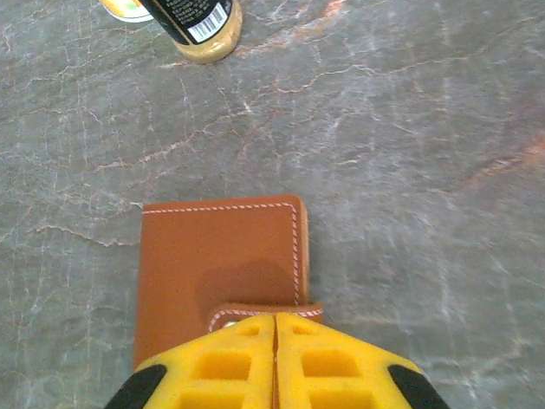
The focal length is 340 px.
In this image, pixel x=61, y=334 is behind pixel x=442, y=206 by roughly 4.0cm.
Out of pixel x=171, y=359 and pixel x=133, y=296, the one further from the camera is pixel x=133, y=296.
Along the camera's viewing axis, pixel x=535, y=321 is 11.9cm out.
